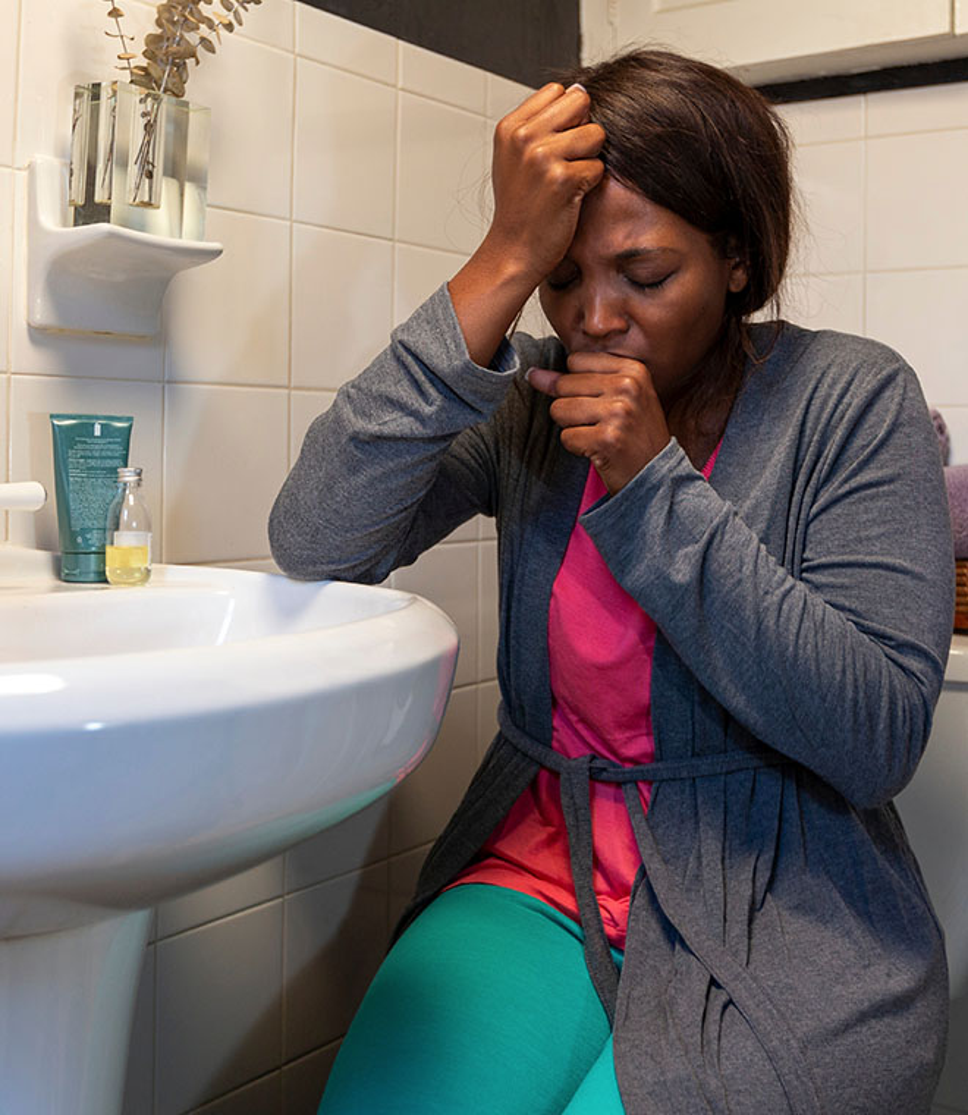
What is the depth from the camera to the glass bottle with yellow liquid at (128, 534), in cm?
99.9
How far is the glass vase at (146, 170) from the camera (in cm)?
101.9
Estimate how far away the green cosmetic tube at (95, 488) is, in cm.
102.0
